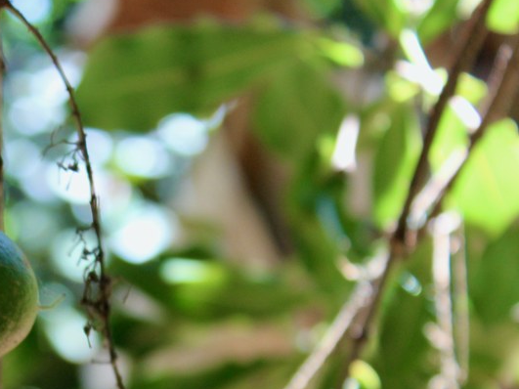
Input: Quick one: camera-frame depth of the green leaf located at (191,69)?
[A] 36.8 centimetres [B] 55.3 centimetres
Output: [B]
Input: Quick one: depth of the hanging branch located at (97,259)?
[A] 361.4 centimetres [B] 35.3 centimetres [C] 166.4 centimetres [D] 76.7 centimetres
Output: [B]
